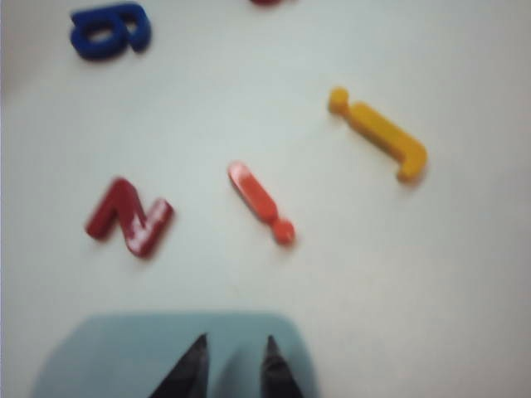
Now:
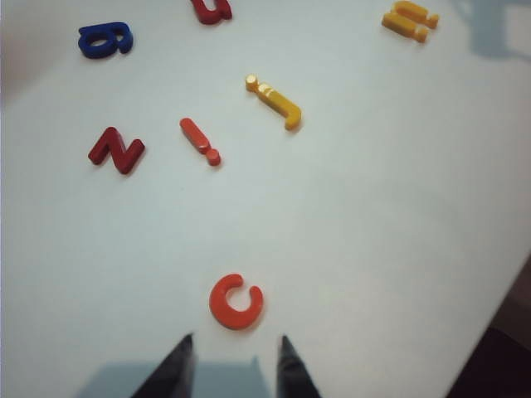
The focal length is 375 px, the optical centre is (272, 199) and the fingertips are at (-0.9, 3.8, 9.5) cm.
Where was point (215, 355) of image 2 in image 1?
out of view
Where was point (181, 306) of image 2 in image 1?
out of view
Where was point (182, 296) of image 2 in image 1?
out of view
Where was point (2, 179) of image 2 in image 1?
out of view
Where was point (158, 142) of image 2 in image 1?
[193, 200]
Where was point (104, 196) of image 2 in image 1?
[110, 297]
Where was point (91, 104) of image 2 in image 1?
[90, 136]
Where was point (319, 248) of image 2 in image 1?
out of view
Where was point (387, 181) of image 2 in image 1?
out of view
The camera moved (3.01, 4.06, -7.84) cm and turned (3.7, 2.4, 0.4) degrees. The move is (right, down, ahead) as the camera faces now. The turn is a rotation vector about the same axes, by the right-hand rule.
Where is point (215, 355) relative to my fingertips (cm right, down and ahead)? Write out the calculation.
In image 1: out of view, so can't triangulate
Depth by eye ≈ 16.5 cm
Right of the camera = (x − centre x) × depth / focal length = (215 − 272) × 16.5 / 375 = -2.5 cm
Down from the camera = (y − centre y) × depth / focal length = (355 − 199) × 16.5 / 375 = 6.9 cm
From the fingertips = (right, down, depth) − fingertips = (-2.5, 6.9, 16.5) − (-0.9, 3.8, 9.5) = (-1.6, 3.1, 7.0) cm
If I closed now, would that point be between the fingertips? no
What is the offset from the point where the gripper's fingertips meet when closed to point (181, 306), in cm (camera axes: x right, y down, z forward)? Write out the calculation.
In image 1: out of view, so can't triangulate
Depth by eye ≈ 17.3 cm
Right of the camera = (x − centre x) × depth / focal length = (181 − 272) × 17.3 / 375 = -4.2 cm
Down from the camera = (y − centre y) × depth / focal length = (306 − 199) × 17.3 / 375 = 4.9 cm
From the fingertips = (right, down, depth) − fingertips = (-4.2, 4.9, 17.3) − (-0.9, 3.8, 9.5) = (-3.3, 1.1, 7.8) cm
If I closed now, would that point be between the fingertips? no
